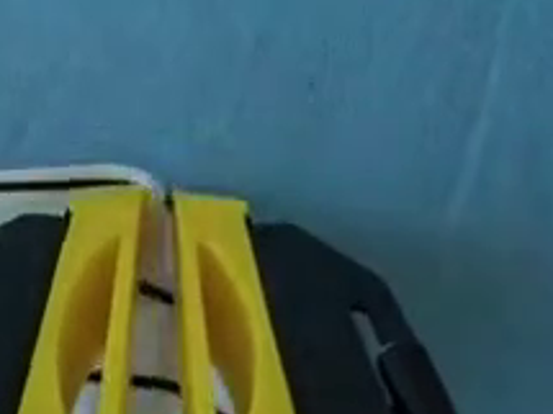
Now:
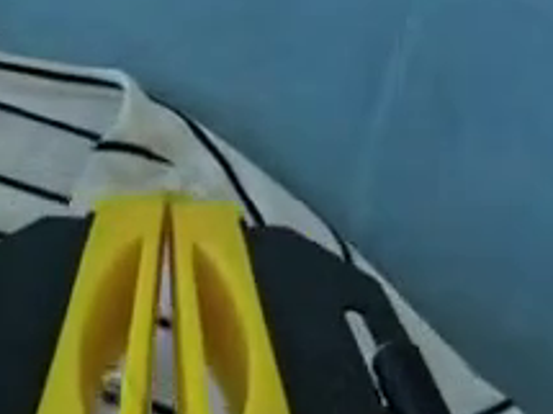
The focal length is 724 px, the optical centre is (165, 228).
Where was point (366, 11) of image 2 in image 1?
[440, 75]
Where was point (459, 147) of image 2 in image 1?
[551, 251]
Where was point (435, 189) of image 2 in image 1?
[519, 310]
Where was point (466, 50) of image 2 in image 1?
out of view
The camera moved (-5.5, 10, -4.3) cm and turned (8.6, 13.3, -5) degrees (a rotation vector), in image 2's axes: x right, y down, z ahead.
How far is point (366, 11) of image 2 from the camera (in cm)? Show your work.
Same point in image 1: (440, 75)
Lens distortion: too large to triangulate
Depth by eye ≈ 35.6 cm
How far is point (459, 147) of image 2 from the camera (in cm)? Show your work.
Same point in image 1: (551, 251)
Lens distortion: too large to triangulate
Depth by eye ≈ 33.0 cm
